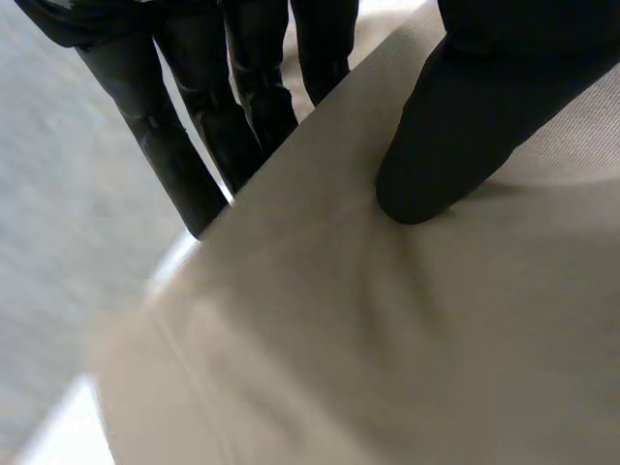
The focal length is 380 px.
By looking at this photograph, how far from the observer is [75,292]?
43.6 cm

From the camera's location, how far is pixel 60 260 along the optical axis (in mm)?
428

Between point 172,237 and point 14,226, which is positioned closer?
point 14,226

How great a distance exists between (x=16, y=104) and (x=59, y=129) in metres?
0.043

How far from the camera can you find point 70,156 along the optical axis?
16.91 inches

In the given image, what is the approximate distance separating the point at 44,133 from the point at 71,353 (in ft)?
0.822

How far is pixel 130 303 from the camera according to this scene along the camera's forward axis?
18.42 inches

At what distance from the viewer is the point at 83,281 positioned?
44.1cm

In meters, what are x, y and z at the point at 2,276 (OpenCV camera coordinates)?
(-0.327, 0.043, 0.400)

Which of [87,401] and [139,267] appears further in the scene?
[139,267]

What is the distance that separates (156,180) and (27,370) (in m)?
0.256

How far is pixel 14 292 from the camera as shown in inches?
15.97

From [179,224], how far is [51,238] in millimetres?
142

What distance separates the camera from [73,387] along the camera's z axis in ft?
1.426

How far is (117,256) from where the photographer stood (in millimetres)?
460

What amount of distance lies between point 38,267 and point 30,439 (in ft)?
0.624

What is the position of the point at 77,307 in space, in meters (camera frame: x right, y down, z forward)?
(-0.271, 0.084, 0.439)

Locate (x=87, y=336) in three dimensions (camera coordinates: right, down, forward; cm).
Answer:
(-26.3, 11.9, 44.5)

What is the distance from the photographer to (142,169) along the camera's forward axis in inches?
18.59

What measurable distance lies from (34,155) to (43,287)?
14.5cm

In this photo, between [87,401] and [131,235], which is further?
[131,235]
